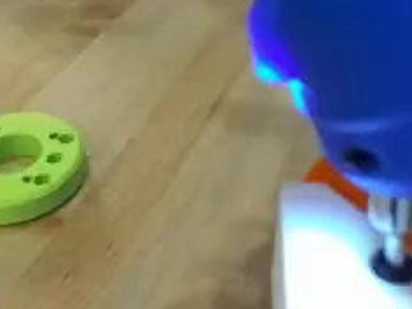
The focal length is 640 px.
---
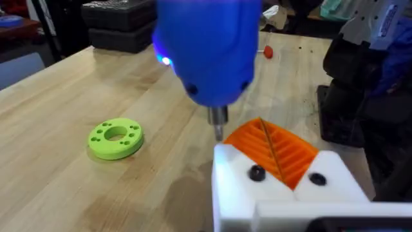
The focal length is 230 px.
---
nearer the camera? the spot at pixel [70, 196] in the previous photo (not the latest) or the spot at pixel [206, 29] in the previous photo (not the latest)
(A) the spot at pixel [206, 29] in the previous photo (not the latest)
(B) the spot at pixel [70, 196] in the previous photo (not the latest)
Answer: (B)
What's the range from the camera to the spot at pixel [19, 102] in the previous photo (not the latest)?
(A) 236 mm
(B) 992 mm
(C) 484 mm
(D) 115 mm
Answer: (C)
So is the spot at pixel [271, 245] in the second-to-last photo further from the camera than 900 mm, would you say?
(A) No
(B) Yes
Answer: (A)
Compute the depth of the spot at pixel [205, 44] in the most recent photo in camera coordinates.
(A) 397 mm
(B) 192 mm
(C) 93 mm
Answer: (C)
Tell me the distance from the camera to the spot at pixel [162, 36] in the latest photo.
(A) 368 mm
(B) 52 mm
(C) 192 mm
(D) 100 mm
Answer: (D)
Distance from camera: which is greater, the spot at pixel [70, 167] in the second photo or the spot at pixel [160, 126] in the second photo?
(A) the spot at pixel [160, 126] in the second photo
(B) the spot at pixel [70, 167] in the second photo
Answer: (A)
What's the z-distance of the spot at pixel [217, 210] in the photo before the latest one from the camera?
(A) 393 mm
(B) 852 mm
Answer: (A)
